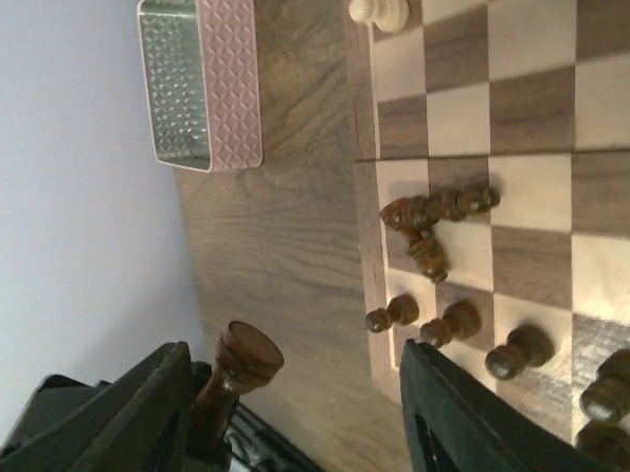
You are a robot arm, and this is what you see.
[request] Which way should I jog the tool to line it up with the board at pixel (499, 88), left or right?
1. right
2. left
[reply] 1
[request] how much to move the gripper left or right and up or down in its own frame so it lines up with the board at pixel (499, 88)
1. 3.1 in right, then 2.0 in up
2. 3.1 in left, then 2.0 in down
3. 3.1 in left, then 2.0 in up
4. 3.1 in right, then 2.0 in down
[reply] 1
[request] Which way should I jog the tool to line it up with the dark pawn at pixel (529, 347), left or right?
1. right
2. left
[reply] 1
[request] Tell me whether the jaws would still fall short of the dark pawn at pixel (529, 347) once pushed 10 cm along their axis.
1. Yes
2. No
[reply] 2
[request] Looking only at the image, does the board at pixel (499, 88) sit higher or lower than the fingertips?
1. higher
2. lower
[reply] 1
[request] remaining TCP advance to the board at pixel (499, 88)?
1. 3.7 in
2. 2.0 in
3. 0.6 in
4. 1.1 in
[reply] 1
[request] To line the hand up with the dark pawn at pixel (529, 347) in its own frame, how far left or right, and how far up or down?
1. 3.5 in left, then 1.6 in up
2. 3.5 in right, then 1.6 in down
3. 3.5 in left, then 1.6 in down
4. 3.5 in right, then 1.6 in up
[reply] 2
